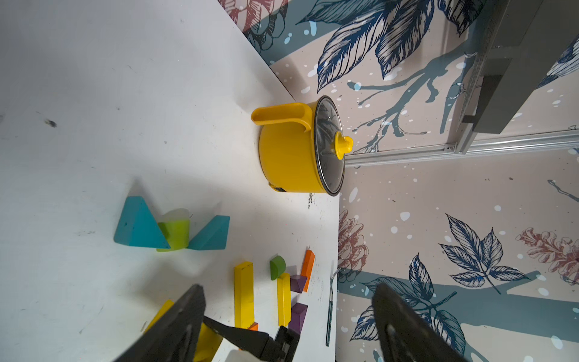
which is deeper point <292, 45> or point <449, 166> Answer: point <449, 166>
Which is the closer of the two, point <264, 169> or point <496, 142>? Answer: point <264, 169>
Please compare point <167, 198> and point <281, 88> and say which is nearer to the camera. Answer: point <167, 198>
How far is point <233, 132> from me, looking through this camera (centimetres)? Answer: 33.4 centimetres
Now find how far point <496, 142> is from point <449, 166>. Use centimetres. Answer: 13.9 centimetres
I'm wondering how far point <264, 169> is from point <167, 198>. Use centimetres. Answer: 18.3 centimetres
